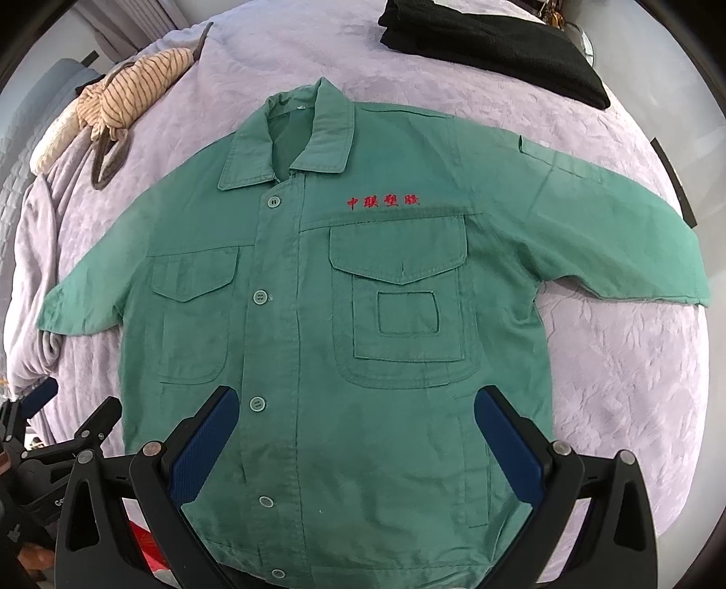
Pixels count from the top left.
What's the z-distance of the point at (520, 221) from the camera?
about 23.6cm

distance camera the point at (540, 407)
about 21.4cm

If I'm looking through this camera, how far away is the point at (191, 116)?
about 36.6cm

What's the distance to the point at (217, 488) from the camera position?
about 24.4cm

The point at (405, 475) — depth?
about 21.9cm

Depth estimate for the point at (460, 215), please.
about 24.7cm

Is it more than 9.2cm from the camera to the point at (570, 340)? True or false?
true

